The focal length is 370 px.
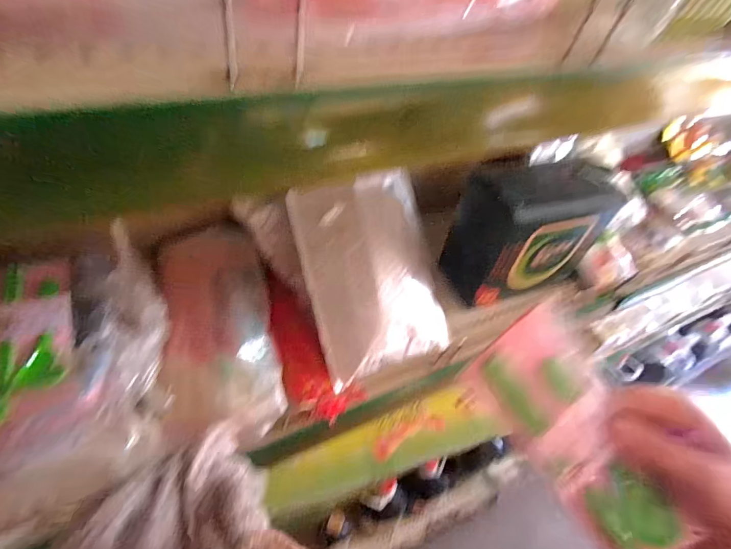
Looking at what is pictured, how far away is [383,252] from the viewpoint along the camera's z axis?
471 mm

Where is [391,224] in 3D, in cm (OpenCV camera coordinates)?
(3.4, -6.5, 48.1)

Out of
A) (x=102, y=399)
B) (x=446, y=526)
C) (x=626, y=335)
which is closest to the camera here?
(x=102, y=399)

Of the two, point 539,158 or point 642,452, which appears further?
point 539,158

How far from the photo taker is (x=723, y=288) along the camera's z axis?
123.7 centimetres

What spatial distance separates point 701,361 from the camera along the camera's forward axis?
138.1cm

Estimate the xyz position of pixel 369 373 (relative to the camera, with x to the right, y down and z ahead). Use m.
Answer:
(0.005, 0.122, 0.459)

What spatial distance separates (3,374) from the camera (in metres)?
0.311

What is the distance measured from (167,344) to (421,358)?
306mm

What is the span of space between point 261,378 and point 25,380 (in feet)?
0.646

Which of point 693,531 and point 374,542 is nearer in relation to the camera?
point 693,531

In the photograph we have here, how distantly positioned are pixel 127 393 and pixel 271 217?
0.259 metres

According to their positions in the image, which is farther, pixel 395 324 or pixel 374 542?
pixel 374 542

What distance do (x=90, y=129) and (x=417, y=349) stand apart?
452 mm

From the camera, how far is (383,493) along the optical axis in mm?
904

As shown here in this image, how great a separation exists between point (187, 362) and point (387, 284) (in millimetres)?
239

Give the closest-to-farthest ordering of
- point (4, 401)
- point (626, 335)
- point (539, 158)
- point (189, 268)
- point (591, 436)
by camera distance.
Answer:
point (591, 436) < point (4, 401) < point (189, 268) < point (539, 158) < point (626, 335)

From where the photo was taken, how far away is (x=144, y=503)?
0.234 metres

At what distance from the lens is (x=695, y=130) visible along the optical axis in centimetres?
95.4

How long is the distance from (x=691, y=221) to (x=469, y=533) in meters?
1.067

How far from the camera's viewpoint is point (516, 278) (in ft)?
1.789

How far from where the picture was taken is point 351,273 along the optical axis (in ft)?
1.502

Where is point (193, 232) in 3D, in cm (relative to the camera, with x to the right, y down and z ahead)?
(-21.5, -5.3, 46.4)
